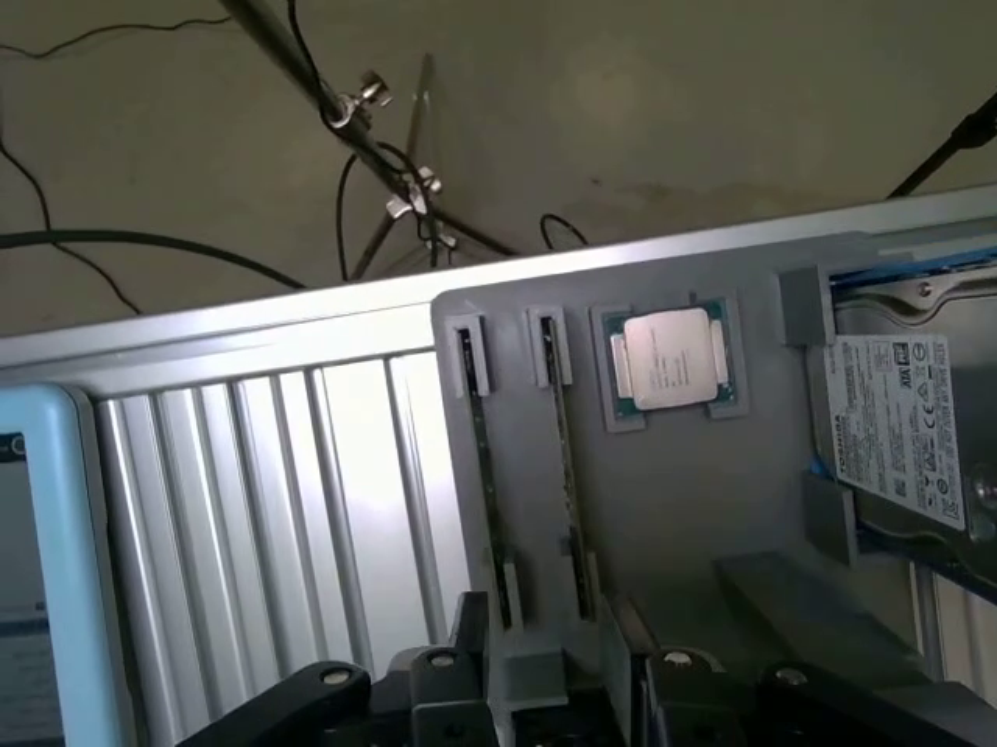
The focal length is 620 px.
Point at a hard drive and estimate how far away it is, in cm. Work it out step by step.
Position in the image: (912, 436)
Edges: (902, 263), (902, 551)
Apparent size = 551 - 263 = 288 px
Physical size ~ 10.5 cm
Distance = focal length * physical size / apparent size = 620 * 10.5 / 288 = 22.6 cm
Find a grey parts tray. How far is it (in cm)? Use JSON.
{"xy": [701, 514], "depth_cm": 28.8}
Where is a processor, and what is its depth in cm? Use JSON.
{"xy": [673, 361], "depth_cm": 27.1}
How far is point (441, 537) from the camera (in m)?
0.30
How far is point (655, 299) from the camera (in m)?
0.28
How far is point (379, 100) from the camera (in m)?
0.47
